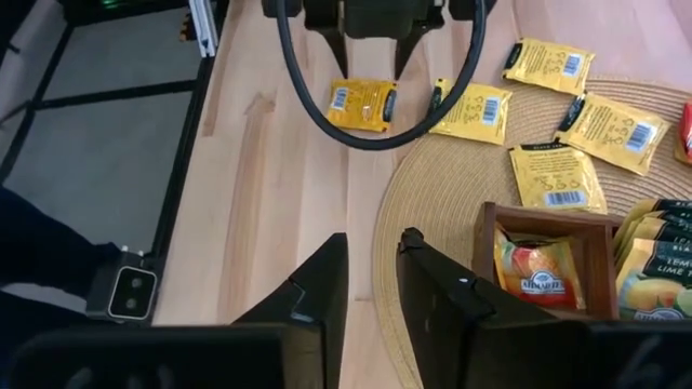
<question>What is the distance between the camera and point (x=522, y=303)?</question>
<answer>I'd say 6.4 cm.</answer>
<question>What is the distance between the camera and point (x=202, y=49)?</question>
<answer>I'd say 47.0 cm.</answer>
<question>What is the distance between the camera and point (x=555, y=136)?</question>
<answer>I'd say 32.1 cm.</answer>
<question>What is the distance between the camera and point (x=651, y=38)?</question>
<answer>I'd say 34.5 cm.</answer>
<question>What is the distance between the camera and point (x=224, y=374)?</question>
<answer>I'd say 3.6 cm.</answer>
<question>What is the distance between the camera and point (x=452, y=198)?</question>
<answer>I'd say 32.3 cm.</answer>
